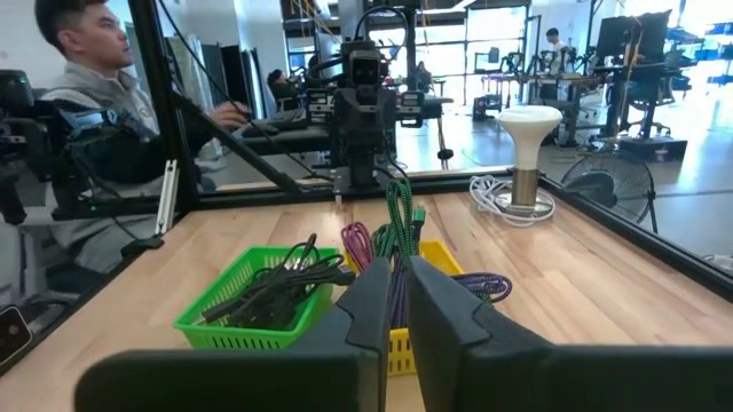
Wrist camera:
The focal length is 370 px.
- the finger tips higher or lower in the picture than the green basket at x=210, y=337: higher
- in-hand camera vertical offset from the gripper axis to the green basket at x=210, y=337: down by 14.9 centimeters
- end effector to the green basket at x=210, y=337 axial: 15.0 centimeters
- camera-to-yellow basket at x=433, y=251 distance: 41.3 centimeters
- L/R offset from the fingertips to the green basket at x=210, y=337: left by 13.6 centimeters
